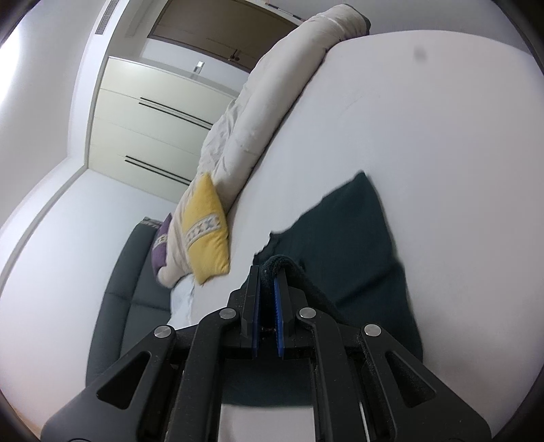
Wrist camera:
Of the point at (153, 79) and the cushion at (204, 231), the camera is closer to the cushion at (204, 231).
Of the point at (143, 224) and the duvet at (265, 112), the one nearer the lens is the duvet at (265, 112).
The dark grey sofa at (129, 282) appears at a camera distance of 1.534 meters.
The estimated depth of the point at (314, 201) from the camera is 0.406 meters.
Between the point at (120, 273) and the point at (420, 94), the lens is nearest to the point at (420, 94).
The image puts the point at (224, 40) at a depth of 1.856 meters.
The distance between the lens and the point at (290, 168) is 0.556 meters.
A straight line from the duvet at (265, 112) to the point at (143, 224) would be 2.001 meters long.
